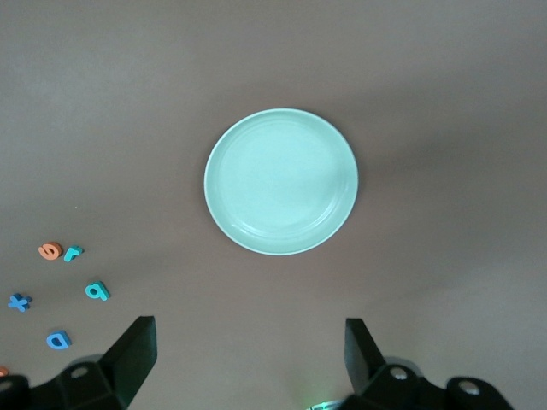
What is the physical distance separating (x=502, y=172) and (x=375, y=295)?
0.256 m

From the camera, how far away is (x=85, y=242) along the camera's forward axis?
0.471m

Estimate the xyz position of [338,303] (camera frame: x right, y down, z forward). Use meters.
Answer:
(0.102, 0.157, 0.531)

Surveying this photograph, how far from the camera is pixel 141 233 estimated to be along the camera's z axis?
0.469 m

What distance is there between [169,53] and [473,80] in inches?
14.70

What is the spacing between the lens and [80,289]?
500mm

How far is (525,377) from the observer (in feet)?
2.016

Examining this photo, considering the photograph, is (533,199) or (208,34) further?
(533,199)

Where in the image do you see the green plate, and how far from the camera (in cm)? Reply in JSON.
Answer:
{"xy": [281, 180], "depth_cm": 44.6}

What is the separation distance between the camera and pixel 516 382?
2.025 feet

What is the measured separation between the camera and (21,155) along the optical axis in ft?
1.380

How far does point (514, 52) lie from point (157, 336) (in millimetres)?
647

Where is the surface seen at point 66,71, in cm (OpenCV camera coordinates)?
(-24.7, -15.9, 38.6)

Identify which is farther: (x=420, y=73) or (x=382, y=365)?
(x=420, y=73)

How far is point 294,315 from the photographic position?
1.759ft

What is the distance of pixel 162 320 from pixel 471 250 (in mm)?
496

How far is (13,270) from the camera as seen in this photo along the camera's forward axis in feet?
1.583

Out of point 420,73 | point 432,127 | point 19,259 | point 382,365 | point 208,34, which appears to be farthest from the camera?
point 19,259
